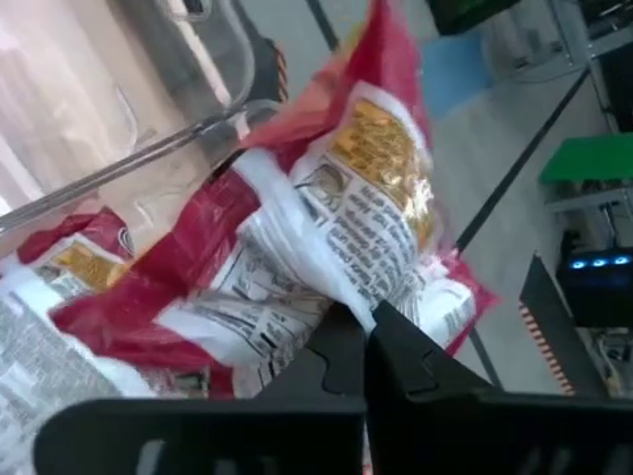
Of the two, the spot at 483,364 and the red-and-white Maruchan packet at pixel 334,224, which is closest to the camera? red-and-white Maruchan packet at pixel 334,224
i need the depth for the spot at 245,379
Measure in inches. 4.2
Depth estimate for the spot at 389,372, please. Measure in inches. 2.8
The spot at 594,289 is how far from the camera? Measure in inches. 114.9
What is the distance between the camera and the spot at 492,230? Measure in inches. 96.1
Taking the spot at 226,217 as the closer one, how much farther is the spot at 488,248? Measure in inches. 89.4
